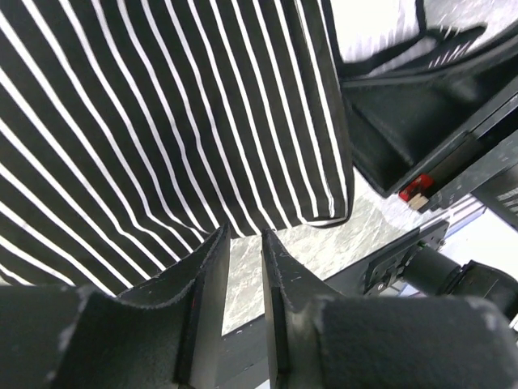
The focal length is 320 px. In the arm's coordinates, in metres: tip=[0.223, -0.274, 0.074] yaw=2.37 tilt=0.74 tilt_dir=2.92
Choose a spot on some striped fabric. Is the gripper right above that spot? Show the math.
Striped fabric: pixel (163, 121)
Spot straight below the gripper: (200, 196)
Error right in the image ≈ -0.014 m
Error up in the image ≈ 0.044 m
Image right, in the arm's axes = (cos(yaw), sin(yaw)) = (cos(2.37), sin(2.37)) = (-0.717, 0.697)
Image up, in the arm's axes = (-sin(yaw), cos(yaw)) = (-0.697, -0.717)
Move = error right · image right + error up · image up = -0.014 · (-0.717, 0.697) + 0.044 · (-0.697, -0.717) = (-0.021, -0.041) m
Target = tip + move = (0.223, -0.274) + (-0.021, -0.041) = (0.202, -0.315) m
Distance to move = √((-0.021)² + (-0.041)²) = 0.046 m
Lined up (within 0.02 m)? 0.046 ≥ 0.02, so no
